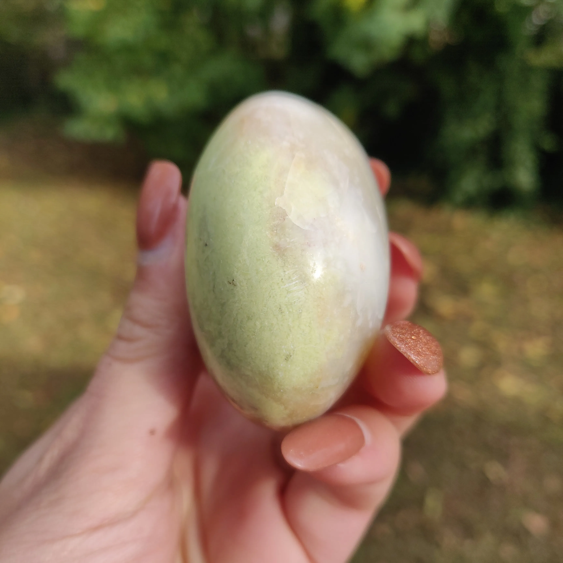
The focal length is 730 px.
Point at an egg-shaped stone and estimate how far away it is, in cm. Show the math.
Location: (285, 258)
Opposite edges: (282, 94), (285, 427)
Span in pixels = √((285 − 282)² + (427 − 94)²) = 333 px
Physical span ≈ 6.5 cm
Distance from the camera = focal length × physical span / span in pixels = 730 × 6.5 / 333 = 14.2 cm
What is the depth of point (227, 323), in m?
0.14
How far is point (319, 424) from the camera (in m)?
0.15
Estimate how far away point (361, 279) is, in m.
0.14
